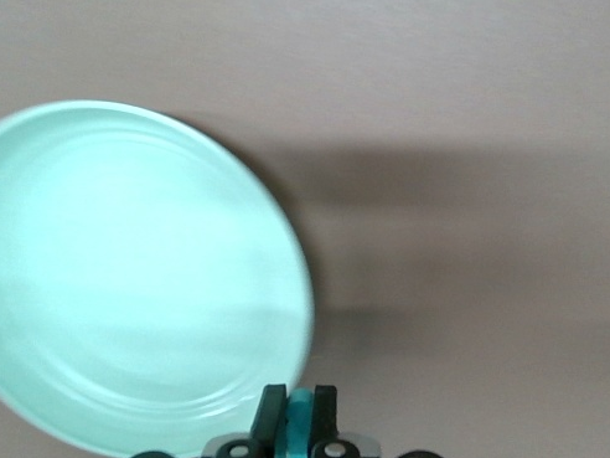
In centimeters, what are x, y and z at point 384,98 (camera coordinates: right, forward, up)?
(3.8, 22.4, 6.1)

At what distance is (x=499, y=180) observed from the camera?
228mm

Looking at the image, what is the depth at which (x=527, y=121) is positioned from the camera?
0.715 ft

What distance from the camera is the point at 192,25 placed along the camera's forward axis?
22.7 centimetres

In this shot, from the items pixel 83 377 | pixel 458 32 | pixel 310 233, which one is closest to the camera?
pixel 458 32

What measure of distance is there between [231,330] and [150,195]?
8.4 centimetres

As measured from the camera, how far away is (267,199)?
218mm

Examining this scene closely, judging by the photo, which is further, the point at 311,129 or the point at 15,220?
the point at 15,220

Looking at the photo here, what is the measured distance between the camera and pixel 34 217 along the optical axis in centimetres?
26.4

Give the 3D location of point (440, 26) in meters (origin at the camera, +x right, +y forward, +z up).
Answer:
(0.061, 0.212, 0.091)

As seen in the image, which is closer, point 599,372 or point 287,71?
point 287,71

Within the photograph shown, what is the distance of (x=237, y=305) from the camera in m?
0.261

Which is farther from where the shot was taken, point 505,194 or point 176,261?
point 176,261

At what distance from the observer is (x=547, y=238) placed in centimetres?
23.2

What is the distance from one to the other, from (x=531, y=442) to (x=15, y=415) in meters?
0.317

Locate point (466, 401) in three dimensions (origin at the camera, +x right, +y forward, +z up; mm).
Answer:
(91, 265, -97)

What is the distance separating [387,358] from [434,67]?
0.502 feet

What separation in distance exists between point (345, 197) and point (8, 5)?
18.7 centimetres

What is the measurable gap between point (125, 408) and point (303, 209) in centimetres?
16.0

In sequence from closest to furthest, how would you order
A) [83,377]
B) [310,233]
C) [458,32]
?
[458,32]
[310,233]
[83,377]

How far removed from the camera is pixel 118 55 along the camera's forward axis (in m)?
0.236

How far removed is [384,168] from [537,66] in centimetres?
8.2

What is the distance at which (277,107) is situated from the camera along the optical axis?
0.763ft
